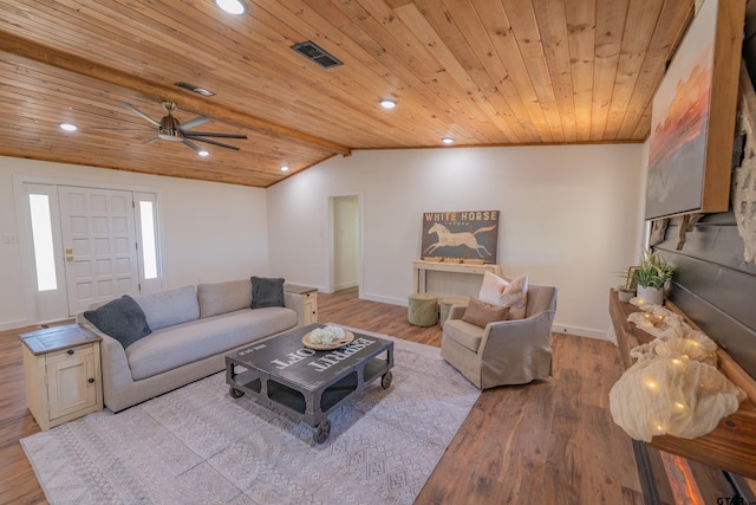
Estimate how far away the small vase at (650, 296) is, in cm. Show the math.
Edges: (636, 293), (664, 296)
Real size ≈ 16.2 cm
Size in the image = √((664 - 636)² + (296 - 293)²) = 28 px
Focal length ≈ 320 px
Depth = focal length · real size / size in the image = 320 · 16.2 / 28 = 185.1 cm
